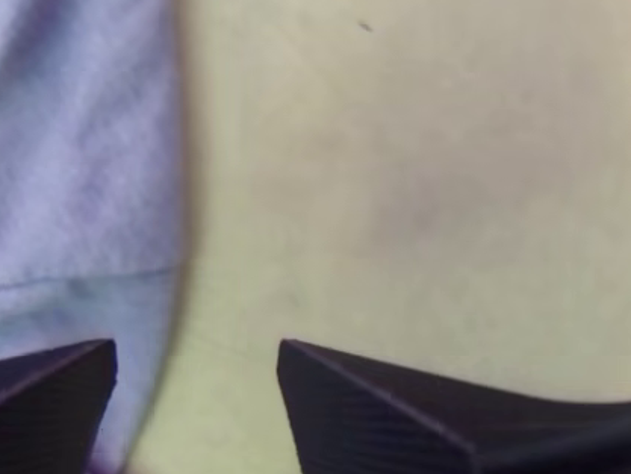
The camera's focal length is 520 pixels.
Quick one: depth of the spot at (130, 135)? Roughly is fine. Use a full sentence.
In this image, the depth of the spot at (130, 135) is roughly 13 cm.
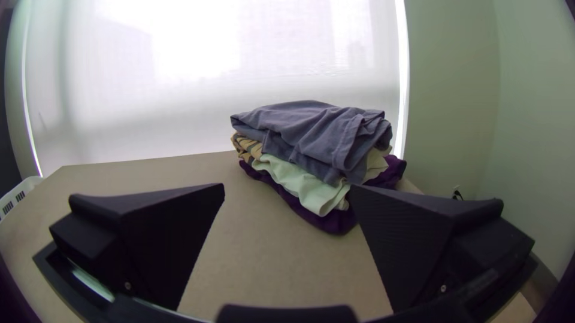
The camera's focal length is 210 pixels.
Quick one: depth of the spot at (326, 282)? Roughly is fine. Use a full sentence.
In this image, the depth of the spot at (326, 282) is roughly 17 cm.
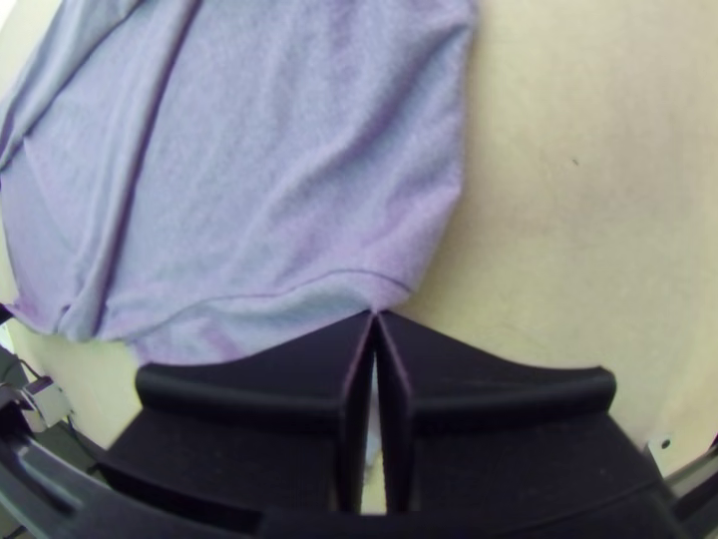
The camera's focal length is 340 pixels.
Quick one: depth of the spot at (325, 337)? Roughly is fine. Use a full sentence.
In this image, the depth of the spot at (325, 337) is roughly 8 cm.
